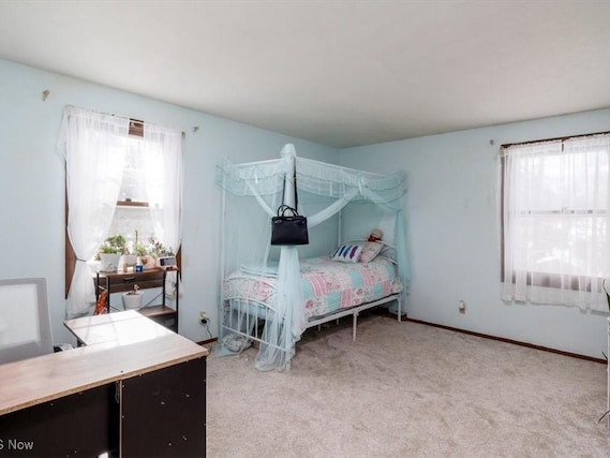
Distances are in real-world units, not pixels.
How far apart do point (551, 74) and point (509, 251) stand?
2021 mm

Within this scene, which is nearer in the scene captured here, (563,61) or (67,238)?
(563,61)

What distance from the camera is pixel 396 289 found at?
180 inches

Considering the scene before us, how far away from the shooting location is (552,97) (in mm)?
3072

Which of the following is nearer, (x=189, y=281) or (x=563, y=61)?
(x=563, y=61)

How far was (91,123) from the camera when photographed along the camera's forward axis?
10.0 feet

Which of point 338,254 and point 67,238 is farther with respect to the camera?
point 338,254

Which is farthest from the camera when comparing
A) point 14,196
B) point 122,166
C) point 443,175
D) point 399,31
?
point 443,175

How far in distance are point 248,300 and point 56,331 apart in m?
1.61

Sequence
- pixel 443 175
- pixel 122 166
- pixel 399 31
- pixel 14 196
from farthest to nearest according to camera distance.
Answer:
pixel 443 175, pixel 122 166, pixel 14 196, pixel 399 31

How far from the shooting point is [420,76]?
2.72 metres

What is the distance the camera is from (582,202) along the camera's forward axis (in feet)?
11.3

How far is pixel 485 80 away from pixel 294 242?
2087 millimetres

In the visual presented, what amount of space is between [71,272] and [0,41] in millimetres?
1742

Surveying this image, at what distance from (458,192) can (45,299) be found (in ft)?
14.0

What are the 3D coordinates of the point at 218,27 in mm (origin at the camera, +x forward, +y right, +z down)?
(2107, -522, -1218)

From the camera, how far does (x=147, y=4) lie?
190 centimetres

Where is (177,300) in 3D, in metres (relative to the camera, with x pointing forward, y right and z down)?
(3.40, -1.23, 0.70)

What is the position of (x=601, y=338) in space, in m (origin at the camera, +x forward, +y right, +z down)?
(3.41, 3.03, 1.12)

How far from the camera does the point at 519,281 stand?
152 inches

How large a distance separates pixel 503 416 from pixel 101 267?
11.3 ft

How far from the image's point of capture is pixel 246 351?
12.0 feet

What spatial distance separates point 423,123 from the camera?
4.06 m
